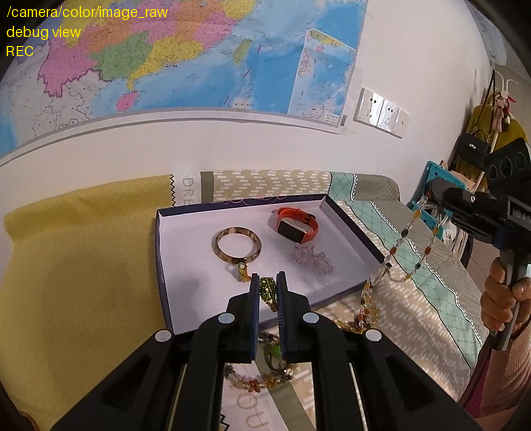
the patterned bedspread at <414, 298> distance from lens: 0.253 meters
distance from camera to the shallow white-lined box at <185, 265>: 0.231 meters
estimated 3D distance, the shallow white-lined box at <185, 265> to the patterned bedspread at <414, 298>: 0.347 meters
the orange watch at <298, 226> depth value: 0.291 meters
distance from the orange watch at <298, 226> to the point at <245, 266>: 0.098 meters
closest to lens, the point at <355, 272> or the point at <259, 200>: the point at <355, 272>
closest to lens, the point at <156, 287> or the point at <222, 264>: the point at <156, 287>
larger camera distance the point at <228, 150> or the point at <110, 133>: the point at <228, 150>
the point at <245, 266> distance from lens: 0.244 meters
